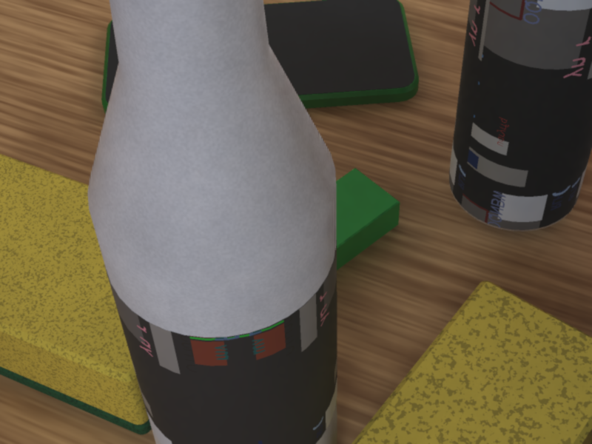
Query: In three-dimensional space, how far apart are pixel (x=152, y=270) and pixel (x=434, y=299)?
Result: 0.183 m
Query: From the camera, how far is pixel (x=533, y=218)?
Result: 0.402 m
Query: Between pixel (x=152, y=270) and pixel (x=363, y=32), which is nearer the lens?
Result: pixel (x=152, y=270)
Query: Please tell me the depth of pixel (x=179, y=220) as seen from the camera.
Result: 0.222 m
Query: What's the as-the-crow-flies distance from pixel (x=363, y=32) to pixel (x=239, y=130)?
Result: 0.280 m
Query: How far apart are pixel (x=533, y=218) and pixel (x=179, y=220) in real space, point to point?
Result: 0.215 m
